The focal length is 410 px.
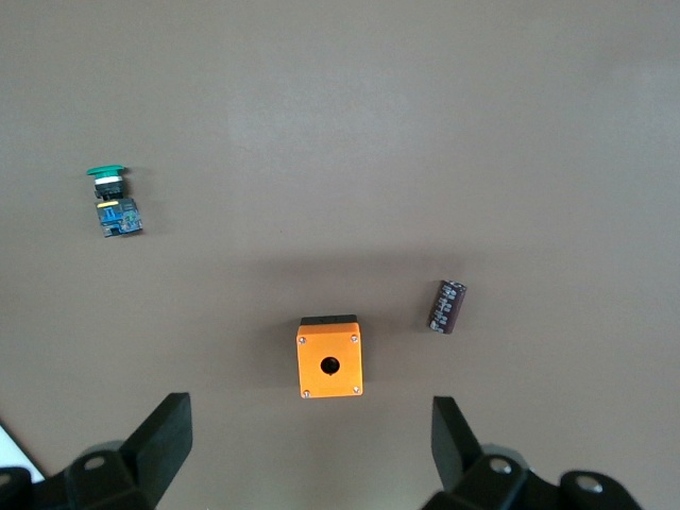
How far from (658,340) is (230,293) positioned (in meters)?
0.56

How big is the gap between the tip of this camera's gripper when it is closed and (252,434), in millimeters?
444

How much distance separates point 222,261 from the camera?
1.659 feet

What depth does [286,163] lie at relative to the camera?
1.587ft

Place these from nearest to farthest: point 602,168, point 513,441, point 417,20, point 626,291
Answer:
point 417,20
point 602,168
point 626,291
point 513,441

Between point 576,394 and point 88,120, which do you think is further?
point 576,394

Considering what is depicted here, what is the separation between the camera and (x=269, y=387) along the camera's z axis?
1.776ft

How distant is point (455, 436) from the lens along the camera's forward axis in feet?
0.39

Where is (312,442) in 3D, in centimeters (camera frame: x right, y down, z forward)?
(-4.1, 25.4, 55.9)

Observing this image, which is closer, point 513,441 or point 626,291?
point 626,291

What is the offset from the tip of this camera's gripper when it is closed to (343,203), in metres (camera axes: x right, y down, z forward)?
(0.012, -0.124, 0.331)

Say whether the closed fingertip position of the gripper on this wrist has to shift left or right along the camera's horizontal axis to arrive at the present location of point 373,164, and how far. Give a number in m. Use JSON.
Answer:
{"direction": "right", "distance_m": 0.047}

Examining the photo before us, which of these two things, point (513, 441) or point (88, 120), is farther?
point (513, 441)

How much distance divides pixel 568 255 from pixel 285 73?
0.41 m

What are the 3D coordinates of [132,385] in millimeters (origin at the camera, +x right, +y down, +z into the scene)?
(-276, 169, 535)

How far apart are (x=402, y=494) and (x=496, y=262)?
0.35 metres

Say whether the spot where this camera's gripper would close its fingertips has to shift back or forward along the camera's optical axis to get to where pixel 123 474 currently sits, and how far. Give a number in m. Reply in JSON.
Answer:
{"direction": "back", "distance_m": 0.058}

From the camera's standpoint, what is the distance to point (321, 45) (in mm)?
459

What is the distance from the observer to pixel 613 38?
46.6 centimetres

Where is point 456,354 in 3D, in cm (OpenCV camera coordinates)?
(14.9, 12.8, 53.9)

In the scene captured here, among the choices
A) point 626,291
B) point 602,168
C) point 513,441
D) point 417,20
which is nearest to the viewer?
point 417,20

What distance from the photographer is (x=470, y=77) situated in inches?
18.49

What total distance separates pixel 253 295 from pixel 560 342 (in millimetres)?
405

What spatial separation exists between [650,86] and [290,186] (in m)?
0.44

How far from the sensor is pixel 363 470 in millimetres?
570

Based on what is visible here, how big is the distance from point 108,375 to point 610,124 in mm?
699

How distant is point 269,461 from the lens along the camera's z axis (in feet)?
1.85
